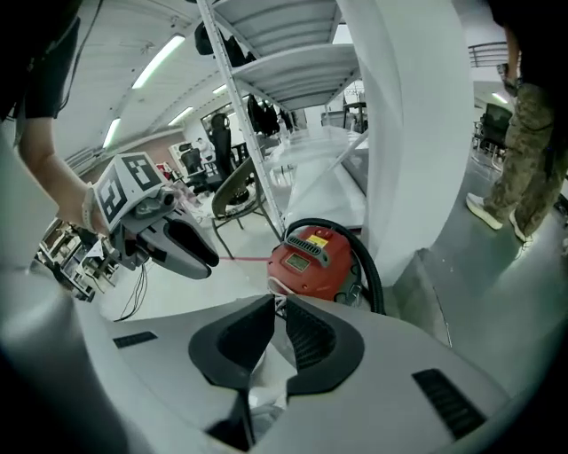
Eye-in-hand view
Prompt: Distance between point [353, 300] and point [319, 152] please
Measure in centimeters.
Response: 56.5cm

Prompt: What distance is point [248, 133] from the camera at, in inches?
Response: 18.3in

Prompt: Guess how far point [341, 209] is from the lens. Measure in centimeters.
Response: 85.1cm

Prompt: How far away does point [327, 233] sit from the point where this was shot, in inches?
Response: 16.1in

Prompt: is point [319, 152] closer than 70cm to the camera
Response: yes

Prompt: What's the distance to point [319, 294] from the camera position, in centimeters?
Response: 29.6cm

